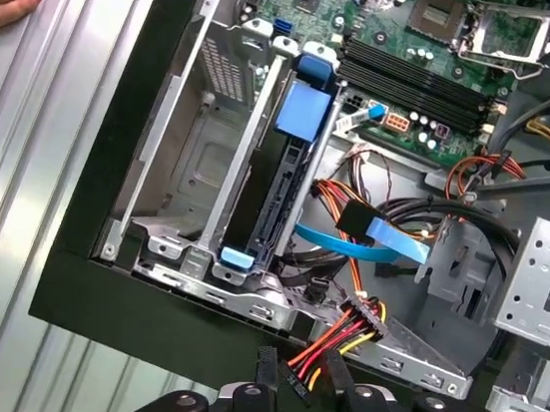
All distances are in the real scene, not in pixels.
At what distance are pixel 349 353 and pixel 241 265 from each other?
2.72 inches

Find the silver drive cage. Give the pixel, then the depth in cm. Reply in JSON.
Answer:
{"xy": [189, 139], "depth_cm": 35.9}

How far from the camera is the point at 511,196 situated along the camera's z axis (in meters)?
0.295

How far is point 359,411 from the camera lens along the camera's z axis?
0.103m

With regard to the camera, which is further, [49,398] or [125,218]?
[49,398]

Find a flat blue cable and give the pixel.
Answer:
(387, 243)

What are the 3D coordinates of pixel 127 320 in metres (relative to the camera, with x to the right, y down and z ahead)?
(-0.071, 0.055, 0.186)

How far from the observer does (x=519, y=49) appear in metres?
0.359

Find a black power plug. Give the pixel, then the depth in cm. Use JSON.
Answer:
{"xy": [293, 386], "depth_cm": 17.7}

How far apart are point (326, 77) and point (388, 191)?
0.598 feet

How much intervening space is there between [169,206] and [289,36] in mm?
186

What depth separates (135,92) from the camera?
18.7cm

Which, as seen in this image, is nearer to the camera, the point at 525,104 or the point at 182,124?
the point at 182,124

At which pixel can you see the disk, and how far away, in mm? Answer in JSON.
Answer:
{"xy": [279, 199], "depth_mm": 212}

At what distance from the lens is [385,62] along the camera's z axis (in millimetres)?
348

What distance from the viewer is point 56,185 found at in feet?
1.169

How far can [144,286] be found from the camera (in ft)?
0.613

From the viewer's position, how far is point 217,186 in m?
0.361

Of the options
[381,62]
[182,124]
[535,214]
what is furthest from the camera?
[381,62]

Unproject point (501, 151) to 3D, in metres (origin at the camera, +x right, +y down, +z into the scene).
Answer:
(0.199, -0.048, 0.348)

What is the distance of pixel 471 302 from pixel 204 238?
27.3 cm
